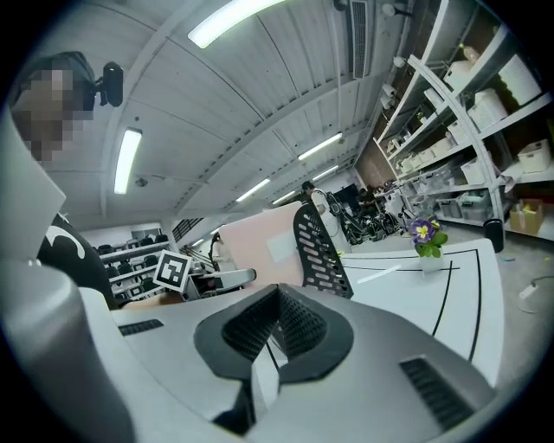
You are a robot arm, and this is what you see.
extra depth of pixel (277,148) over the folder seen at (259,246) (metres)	2.78
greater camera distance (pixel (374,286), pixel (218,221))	pixel (218,221)
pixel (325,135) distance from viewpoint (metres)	3.25
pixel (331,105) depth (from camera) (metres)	2.15
